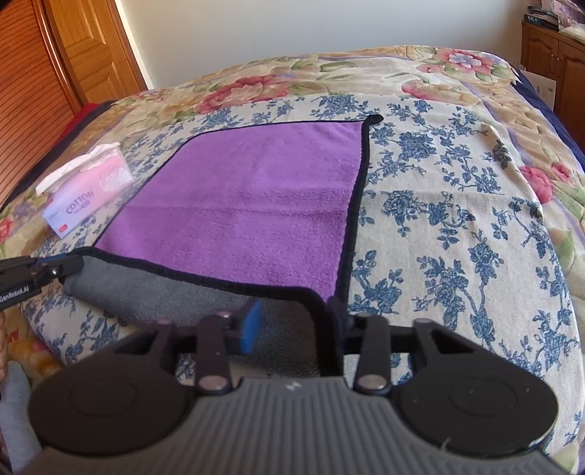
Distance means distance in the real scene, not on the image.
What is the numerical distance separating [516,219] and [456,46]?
1527 millimetres

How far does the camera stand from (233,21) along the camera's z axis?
1.200 meters

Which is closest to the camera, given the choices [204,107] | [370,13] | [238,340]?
[238,340]

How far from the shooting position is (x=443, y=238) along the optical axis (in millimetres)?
190

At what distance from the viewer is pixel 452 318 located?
147 millimetres

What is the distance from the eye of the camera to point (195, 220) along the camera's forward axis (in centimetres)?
25.3

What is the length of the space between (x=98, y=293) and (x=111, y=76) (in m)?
1.855

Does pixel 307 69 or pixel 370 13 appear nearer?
pixel 307 69

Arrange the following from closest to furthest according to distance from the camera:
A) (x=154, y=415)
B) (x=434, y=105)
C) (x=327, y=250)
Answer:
(x=154, y=415), (x=327, y=250), (x=434, y=105)

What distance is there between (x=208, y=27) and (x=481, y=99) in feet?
5.307

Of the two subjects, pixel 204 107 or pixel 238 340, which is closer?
pixel 238 340

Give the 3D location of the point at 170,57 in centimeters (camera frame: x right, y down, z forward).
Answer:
(-85.4, -126.2, 142.7)

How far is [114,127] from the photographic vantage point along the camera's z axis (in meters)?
0.652

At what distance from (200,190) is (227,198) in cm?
4.7

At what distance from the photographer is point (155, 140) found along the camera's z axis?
471mm

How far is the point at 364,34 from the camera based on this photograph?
1145 millimetres

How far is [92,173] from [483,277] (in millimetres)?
463

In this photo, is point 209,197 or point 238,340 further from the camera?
point 209,197

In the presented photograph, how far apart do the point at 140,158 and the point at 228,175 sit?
0.256m

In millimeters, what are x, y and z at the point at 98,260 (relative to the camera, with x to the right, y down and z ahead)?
(-190, 21, 214)

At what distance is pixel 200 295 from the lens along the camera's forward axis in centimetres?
18.3

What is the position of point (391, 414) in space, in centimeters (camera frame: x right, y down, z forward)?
(2.0, 3.6, 4.4)

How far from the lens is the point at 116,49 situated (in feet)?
3.943
